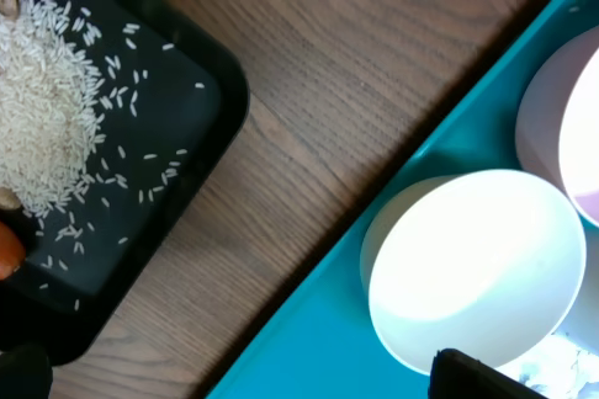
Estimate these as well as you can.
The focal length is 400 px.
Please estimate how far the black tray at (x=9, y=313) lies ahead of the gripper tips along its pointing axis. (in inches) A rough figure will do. 4
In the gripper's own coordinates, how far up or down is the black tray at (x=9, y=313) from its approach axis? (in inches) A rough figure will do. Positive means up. -3
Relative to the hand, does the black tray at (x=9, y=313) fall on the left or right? left
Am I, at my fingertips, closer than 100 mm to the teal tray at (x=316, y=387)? No.
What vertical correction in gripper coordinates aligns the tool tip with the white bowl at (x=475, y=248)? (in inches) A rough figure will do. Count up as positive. -2
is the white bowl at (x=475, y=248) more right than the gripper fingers Yes.
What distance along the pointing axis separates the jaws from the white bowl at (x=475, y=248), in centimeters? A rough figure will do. 15
